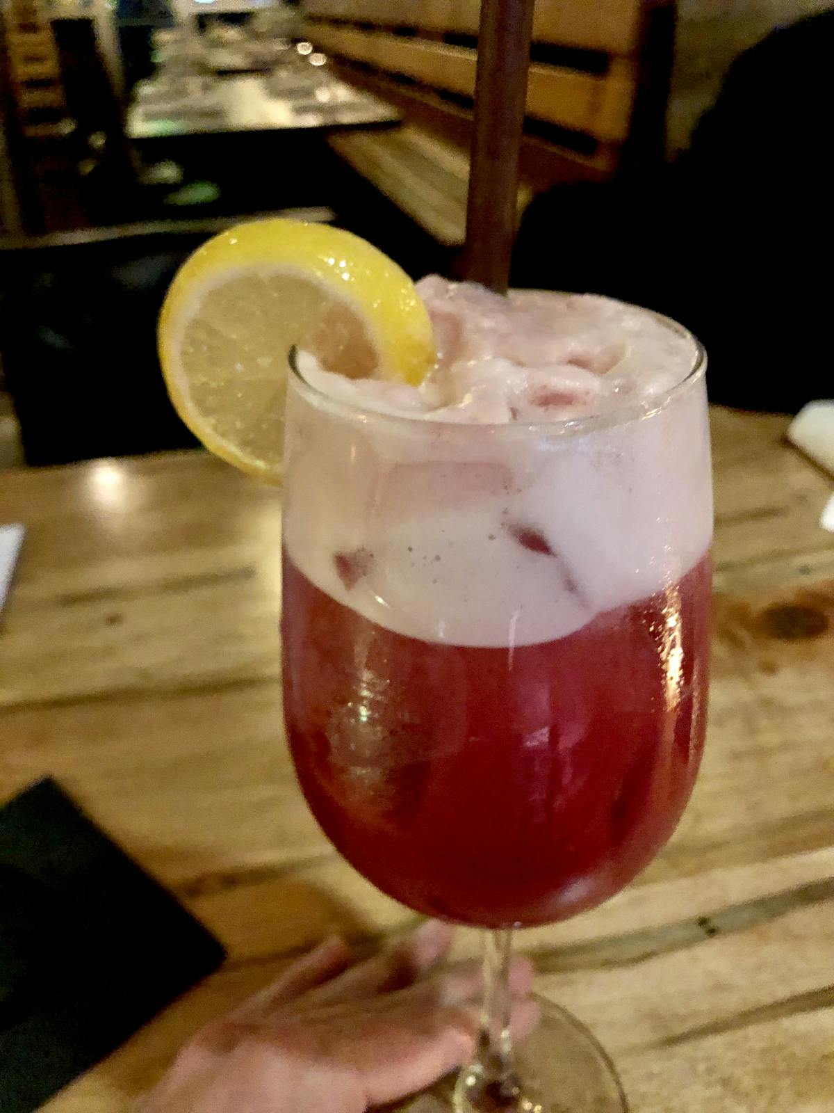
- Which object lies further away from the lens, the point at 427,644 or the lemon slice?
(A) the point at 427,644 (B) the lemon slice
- (B) the lemon slice
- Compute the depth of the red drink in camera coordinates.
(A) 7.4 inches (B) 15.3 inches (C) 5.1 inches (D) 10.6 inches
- (D) 10.6 inches
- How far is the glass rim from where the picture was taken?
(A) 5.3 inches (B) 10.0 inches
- (B) 10.0 inches
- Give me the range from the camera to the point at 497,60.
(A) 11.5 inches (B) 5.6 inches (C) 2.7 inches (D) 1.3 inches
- (A) 11.5 inches
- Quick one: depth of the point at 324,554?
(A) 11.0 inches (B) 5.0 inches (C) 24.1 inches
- (A) 11.0 inches
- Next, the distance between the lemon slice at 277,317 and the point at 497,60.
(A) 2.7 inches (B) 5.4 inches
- (A) 2.7 inches
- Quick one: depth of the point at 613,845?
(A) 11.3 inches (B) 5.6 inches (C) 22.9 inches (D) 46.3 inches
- (A) 11.3 inches
